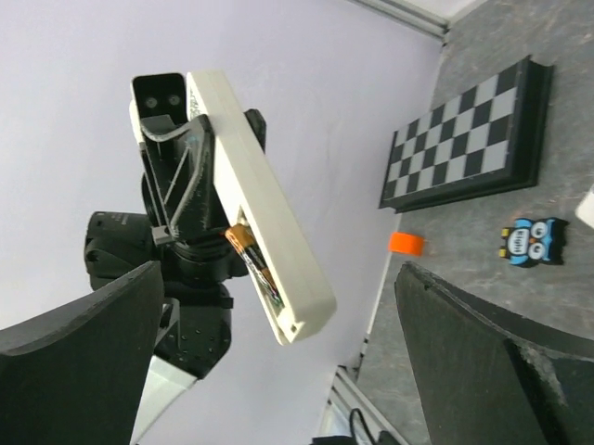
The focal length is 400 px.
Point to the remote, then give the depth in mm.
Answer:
[259,199], 175 mm

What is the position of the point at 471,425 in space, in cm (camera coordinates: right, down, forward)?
(3.9, 4.6, 9.1)

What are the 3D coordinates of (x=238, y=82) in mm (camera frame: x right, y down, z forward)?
(-110, -260, 740)

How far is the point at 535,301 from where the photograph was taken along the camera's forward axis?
1.433 feet

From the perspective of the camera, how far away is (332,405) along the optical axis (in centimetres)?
79.9

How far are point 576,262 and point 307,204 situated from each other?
1.536ft

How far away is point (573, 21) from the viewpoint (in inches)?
19.32

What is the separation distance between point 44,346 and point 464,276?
0.553 m

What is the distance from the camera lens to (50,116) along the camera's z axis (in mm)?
660

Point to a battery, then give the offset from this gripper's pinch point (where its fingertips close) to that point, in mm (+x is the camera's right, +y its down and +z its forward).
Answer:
(250,250), offset (-15, -4, 32)

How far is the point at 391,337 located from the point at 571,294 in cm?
32.3

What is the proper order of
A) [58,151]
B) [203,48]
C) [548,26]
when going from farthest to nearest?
1. [203,48]
2. [58,151]
3. [548,26]

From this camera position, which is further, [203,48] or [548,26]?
[203,48]

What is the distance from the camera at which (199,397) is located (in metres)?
0.752

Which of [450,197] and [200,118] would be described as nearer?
[200,118]

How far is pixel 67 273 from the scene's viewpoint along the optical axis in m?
0.680

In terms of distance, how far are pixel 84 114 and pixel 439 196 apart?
1.966ft

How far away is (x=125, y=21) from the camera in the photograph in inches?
26.90

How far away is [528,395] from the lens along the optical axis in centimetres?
7.0
